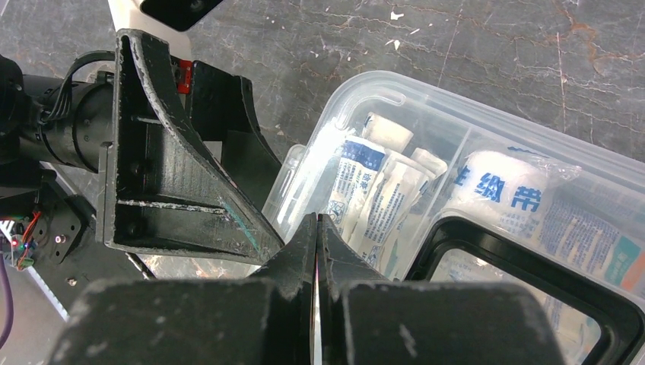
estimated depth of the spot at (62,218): 390 millimetres
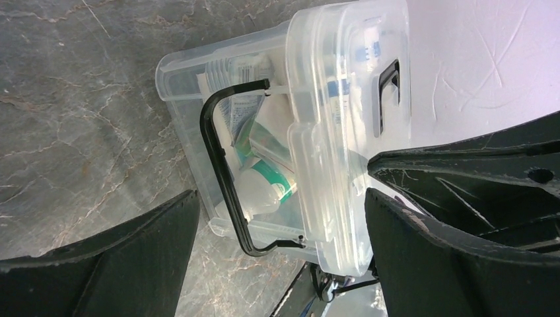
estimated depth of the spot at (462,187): 167 millimetres
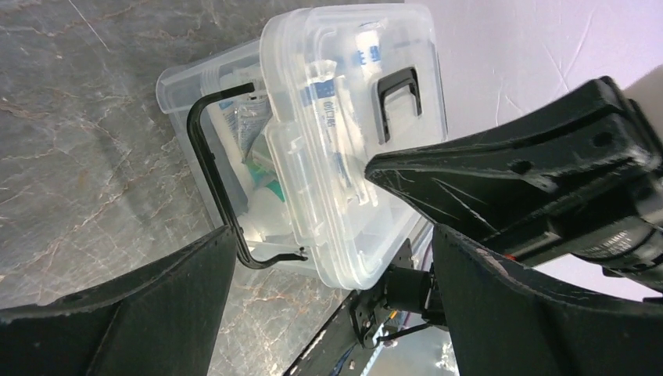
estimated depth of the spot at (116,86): 212 millimetres
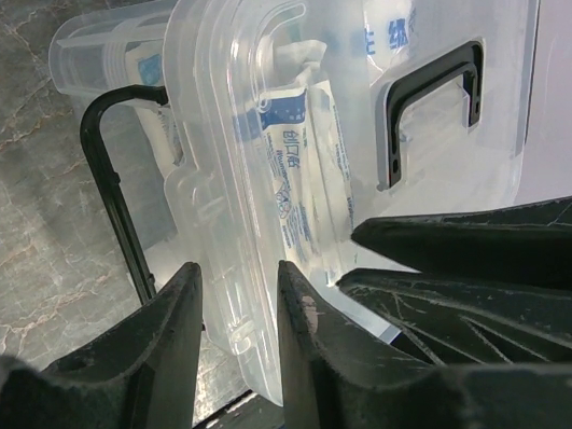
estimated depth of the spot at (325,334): 89 millimetres
